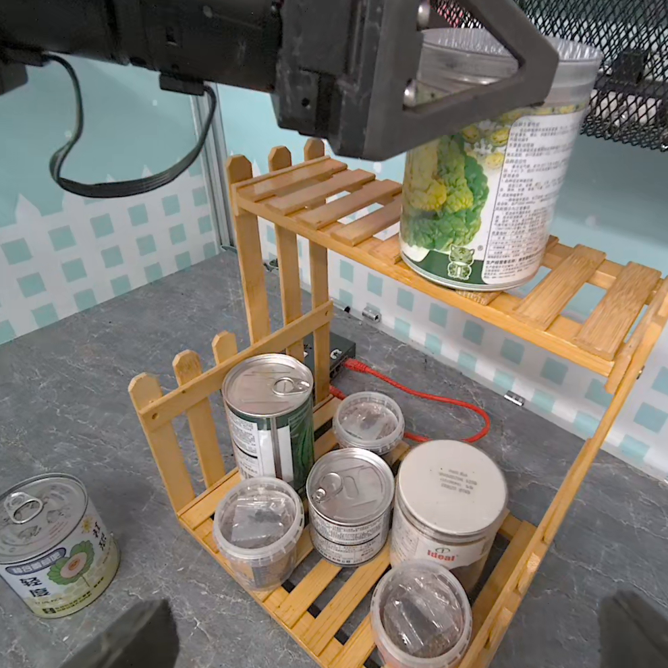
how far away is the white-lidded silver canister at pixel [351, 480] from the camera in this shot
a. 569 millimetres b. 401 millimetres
b.

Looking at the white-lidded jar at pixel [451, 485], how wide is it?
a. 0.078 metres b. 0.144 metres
a.

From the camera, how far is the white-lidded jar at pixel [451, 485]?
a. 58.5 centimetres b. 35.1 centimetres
b.

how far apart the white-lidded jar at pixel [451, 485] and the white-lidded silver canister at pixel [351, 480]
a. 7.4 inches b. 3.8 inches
b.

